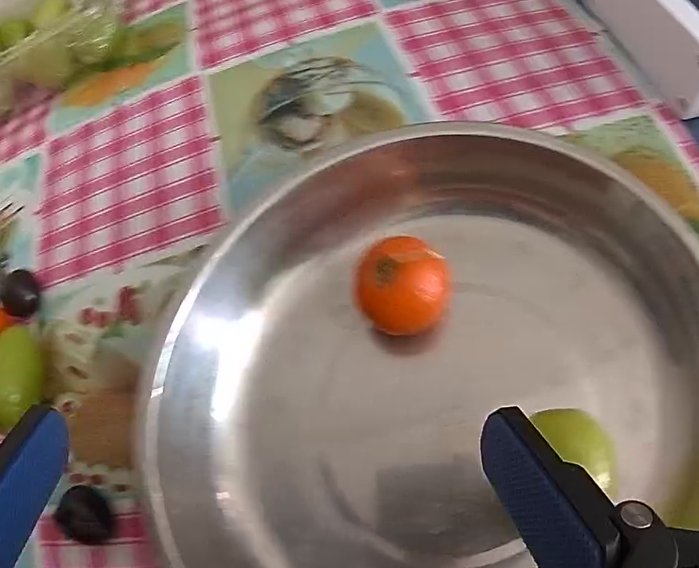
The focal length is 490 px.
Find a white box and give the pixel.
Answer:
(665, 34)

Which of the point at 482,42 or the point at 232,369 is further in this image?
the point at 482,42

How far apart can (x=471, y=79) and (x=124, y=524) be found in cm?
27.8

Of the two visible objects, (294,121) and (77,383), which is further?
(294,121)

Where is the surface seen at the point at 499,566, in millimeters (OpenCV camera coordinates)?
(58, 102, 152)

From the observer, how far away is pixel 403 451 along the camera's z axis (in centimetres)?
17.6

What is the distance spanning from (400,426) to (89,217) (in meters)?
0.203

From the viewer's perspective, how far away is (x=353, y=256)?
21.0cm

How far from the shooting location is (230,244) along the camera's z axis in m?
0.188

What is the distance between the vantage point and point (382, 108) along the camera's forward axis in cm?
24.5

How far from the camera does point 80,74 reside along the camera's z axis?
1.011 ft

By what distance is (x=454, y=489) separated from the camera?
167mm

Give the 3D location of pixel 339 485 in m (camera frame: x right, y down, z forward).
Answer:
(-0.002, 0.076, 0.174)

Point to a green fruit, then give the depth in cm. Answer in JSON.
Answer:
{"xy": [580, 440], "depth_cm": 13.7}

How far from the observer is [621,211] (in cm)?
17.6

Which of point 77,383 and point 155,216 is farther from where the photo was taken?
point 155,216

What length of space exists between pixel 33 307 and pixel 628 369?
28.3 cm

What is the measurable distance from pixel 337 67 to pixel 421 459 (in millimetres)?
211

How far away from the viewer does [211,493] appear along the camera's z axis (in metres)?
0.168
